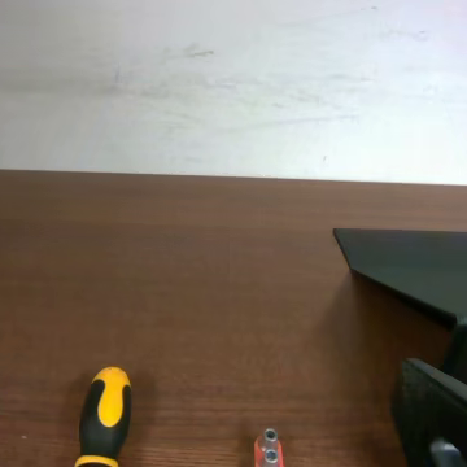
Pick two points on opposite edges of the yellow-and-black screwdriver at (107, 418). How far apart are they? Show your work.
Real span ≈ 2.7 cm
Edges: (82, 415), (128, 421)
Span in the image = √((128 - 82)² + (421 - 415)²) = 46 px
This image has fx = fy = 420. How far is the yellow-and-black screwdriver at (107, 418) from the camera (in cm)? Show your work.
Depth = focal length · real span / span in the image = 420 · 2.7 / 46 = 24.7 cm
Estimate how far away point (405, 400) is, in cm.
9.0
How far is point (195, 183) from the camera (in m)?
0.60
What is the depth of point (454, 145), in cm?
58.8
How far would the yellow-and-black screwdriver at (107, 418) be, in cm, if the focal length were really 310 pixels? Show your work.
Depth = focal length · real span / span in the image = 310 · 2.7 / 46 = 18.2 cm
